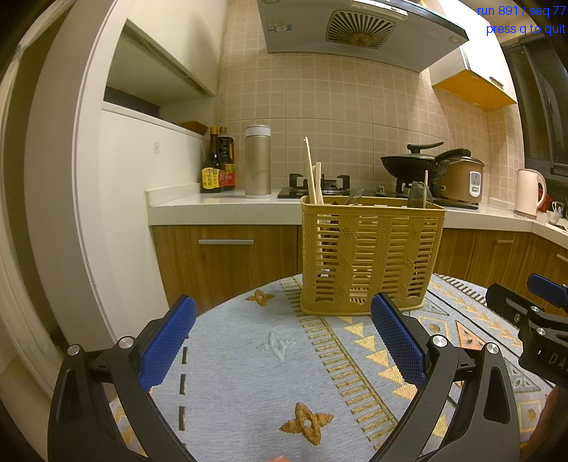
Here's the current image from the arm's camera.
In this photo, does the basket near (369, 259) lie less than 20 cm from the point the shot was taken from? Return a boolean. False
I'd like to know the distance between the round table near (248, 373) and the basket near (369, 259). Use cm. 18
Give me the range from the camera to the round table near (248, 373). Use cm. 18
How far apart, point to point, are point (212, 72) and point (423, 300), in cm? 120
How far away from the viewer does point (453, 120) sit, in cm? 89
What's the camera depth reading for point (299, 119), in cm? 96
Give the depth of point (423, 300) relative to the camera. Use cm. 27
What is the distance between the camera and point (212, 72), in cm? 82
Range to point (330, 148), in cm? 99
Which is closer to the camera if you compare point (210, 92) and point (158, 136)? point (158, 136)
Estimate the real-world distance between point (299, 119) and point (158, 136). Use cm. 69
